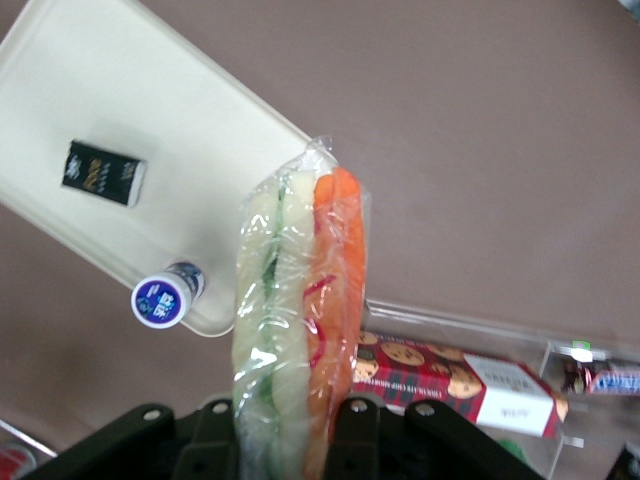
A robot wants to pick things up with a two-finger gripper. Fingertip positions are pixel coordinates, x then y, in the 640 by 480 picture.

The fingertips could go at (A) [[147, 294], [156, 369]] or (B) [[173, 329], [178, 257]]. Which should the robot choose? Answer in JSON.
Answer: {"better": "B", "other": "finger_hits_object"}

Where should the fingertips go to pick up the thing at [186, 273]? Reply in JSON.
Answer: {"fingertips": [[145, 266], [193, 319]]}

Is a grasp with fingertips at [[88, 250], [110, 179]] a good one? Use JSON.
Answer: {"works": false, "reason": "finger_hits_object"}

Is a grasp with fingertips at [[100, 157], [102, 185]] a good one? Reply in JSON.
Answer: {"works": false, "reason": "too_narrow"}

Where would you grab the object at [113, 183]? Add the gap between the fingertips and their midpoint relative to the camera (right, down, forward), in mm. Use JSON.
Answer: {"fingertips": [[101, 204], [117, 141]], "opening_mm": 74, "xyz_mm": [-244, -76, 434]}

